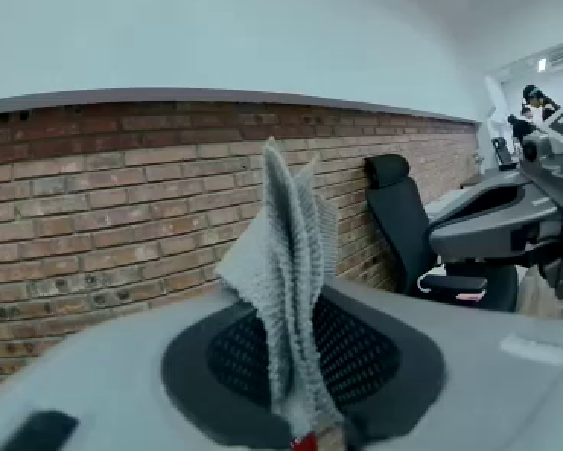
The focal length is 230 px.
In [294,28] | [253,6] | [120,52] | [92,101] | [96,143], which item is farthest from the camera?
[294,28]

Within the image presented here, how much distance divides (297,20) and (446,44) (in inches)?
96.99

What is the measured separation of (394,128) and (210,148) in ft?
3.956

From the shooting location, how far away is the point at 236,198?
0.817 metres

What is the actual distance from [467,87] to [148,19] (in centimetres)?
336.5

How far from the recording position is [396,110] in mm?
1169

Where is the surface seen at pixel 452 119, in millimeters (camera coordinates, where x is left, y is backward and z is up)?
(-1692, -1758, 948)

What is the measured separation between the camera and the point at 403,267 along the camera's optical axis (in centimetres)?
100.3

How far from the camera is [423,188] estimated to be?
1.512 metres

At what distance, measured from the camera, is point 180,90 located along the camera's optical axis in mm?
566

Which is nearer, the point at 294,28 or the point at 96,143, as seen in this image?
the point at 96,143

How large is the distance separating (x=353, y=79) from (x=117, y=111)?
100.9 centimetres

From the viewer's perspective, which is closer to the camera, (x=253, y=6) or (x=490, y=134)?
(x=253, y=6)

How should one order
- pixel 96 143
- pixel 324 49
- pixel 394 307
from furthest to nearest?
pixel 324 49, pixel 96 143, pixel 394 307

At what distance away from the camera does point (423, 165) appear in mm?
1525

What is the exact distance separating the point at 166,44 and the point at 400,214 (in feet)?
4.001

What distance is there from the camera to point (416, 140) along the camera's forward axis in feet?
4.821

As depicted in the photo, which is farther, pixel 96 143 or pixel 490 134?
pixel 490 134

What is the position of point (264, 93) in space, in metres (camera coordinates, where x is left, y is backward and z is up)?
(0.064, -0.705, 0.453)

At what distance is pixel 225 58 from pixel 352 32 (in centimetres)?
81.7

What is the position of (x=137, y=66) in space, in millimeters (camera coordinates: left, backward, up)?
(415, -480, 423)

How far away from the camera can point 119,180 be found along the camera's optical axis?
61.8 cm

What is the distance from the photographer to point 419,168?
1483 mm
